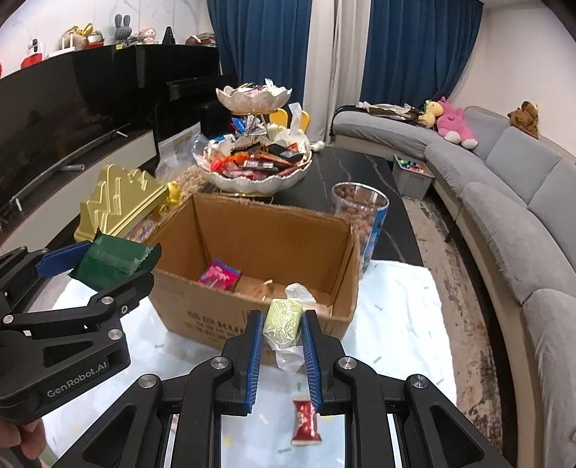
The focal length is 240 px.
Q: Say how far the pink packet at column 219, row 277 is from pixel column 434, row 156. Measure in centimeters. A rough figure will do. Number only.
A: 163
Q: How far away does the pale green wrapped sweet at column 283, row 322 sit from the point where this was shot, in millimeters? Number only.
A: 115
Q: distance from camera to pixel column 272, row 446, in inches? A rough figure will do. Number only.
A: 8
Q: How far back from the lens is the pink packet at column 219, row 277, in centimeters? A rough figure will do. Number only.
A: 34
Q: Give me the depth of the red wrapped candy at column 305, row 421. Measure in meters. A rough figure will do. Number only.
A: 0.21
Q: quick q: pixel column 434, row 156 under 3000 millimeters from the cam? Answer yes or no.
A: yes
